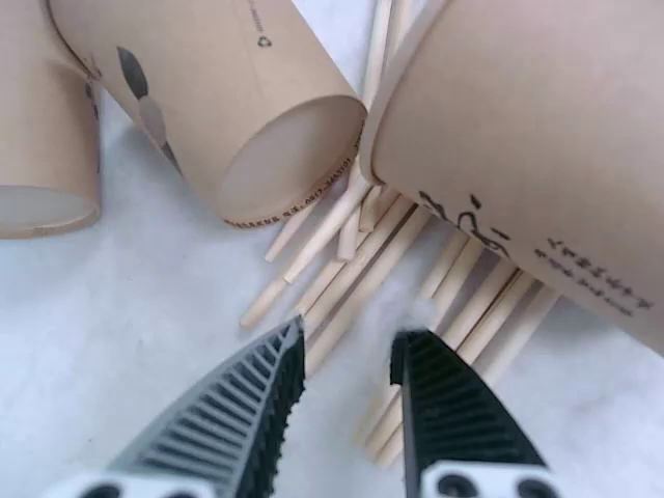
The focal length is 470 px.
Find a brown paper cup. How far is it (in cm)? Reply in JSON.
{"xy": [49, 191], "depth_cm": 15.0}
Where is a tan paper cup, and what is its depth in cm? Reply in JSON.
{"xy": [515, 119], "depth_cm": 8.4}
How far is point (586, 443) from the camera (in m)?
0.12
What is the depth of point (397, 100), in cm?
9.4
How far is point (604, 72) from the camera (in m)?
0.08
